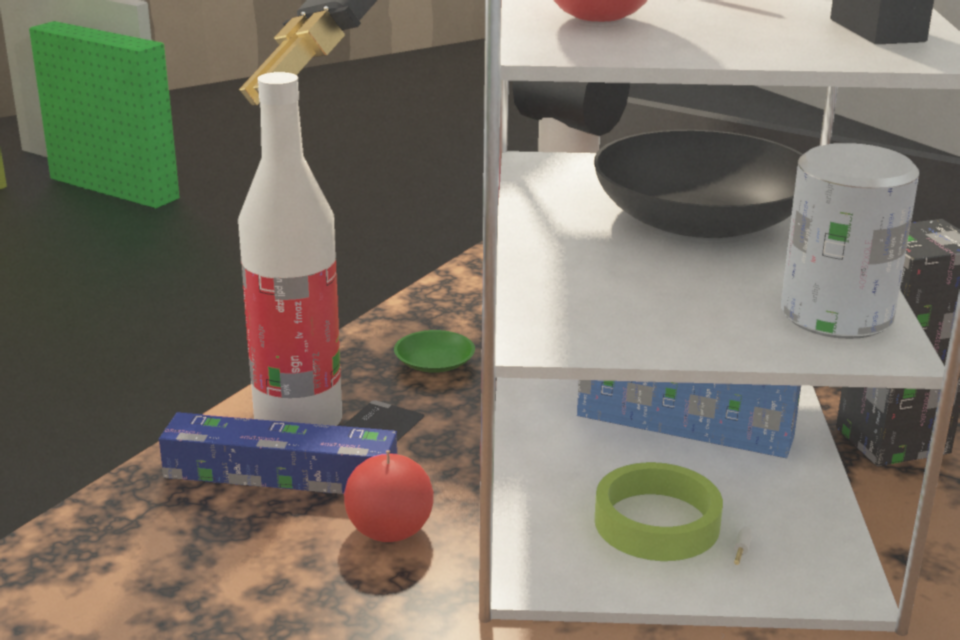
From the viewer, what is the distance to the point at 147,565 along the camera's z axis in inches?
37.54

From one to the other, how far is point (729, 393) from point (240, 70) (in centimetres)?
369.1

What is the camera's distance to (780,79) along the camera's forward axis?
2.388 feet

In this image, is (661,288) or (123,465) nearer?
(661,288)

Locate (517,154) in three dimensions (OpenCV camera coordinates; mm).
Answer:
(33, -146, 1163)

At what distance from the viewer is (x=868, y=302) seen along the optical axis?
2.743 ft

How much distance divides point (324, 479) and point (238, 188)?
2638 millimetres

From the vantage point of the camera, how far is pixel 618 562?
3.110 feet

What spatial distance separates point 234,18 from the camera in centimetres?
441.0

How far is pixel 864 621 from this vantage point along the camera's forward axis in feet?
2.931

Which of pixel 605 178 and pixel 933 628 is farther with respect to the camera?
pixel 605 178

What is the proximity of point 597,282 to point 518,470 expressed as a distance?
202 millimetres

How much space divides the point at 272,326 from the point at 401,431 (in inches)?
5.78

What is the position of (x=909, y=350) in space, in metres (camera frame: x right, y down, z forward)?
(0.274, 0.019, 0.838)

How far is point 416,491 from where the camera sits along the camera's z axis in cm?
95.6

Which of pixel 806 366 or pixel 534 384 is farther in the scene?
pixel 534 384

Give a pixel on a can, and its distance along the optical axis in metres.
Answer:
[848,239], 0.817 metres

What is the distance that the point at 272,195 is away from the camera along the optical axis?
1.024 meters
